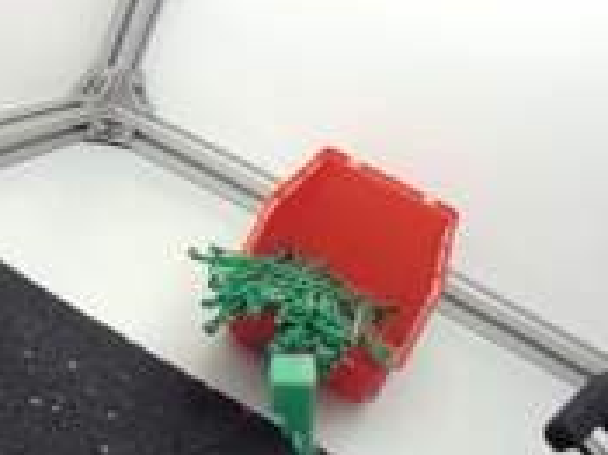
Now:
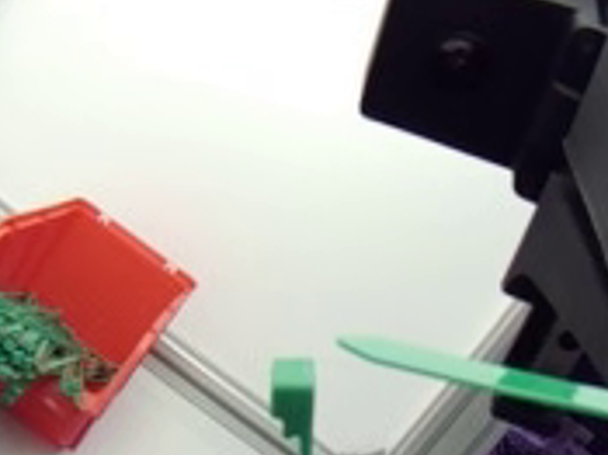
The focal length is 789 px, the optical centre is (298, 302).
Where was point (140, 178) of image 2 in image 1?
[373, 112]
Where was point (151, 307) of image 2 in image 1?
[424, 247]
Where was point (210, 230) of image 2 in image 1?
[456, 153]
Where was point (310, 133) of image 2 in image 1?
[536, 42]
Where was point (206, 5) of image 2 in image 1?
out of view
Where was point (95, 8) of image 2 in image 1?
out of view
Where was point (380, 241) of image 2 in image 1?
out of view
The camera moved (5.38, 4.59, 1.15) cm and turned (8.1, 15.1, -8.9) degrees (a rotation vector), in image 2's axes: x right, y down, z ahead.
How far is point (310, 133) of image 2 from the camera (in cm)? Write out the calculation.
In image 1: (536, 42)
Lens distortion: too large to triangulate
Depth by eye ≈ 81.3 cm
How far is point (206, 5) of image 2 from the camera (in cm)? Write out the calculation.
In image 1: out of view, so can't triangulate
Depth by eye ≈ 79.5 cm
